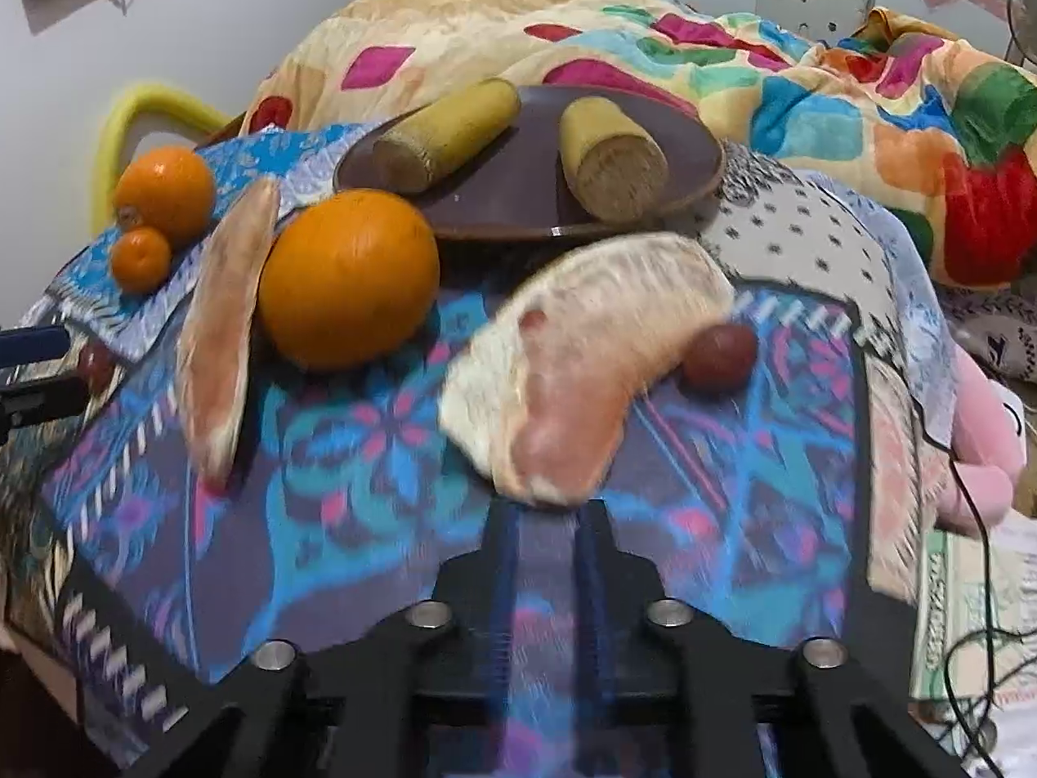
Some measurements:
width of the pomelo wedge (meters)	0.05
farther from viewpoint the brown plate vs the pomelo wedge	brown plate
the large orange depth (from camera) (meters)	0.13
